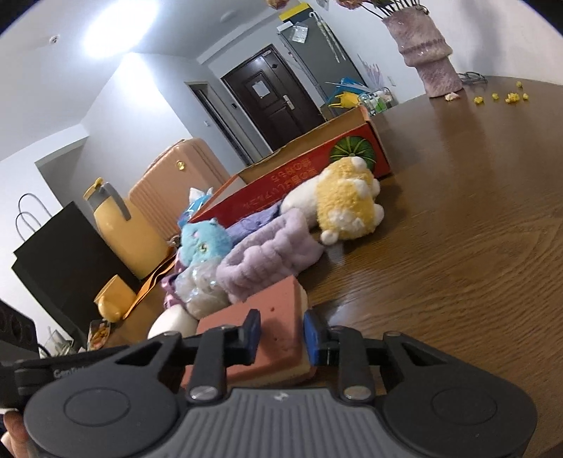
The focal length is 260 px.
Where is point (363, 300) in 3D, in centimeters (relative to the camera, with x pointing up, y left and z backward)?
(-3.3, -5.7, -17.9)

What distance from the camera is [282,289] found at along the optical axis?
165 millimetres

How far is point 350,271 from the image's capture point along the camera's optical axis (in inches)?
8.36

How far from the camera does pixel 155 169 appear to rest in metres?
0.690

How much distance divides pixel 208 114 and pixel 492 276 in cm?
387.3

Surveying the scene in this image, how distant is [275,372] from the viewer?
0.127m

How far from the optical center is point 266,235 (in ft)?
0.828

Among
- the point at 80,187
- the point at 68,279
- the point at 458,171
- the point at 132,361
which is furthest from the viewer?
the point at 80,187

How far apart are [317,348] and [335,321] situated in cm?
9.1

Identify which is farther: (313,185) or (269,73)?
(269,73)

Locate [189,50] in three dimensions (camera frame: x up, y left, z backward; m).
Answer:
(3.318, 1.519, -3.110)

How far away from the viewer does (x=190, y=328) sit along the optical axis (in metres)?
0.265

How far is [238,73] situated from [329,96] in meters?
2.450

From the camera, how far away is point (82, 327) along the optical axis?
0.488 meters

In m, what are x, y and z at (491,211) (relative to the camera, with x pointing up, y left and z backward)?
(0.034, -0.166, -0.157)

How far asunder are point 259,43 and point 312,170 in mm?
4939

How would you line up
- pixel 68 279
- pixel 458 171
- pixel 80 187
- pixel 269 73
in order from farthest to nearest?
pixel 269 73
pixel 80 187
pixel 68 279
pixel 458 171

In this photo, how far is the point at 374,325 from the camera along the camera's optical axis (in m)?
0.157

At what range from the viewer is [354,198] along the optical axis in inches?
8.43

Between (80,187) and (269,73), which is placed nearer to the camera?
(80,187)

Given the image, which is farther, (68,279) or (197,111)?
(197,111)

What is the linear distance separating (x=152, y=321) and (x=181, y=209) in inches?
17.75

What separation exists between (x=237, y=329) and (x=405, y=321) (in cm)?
10.3
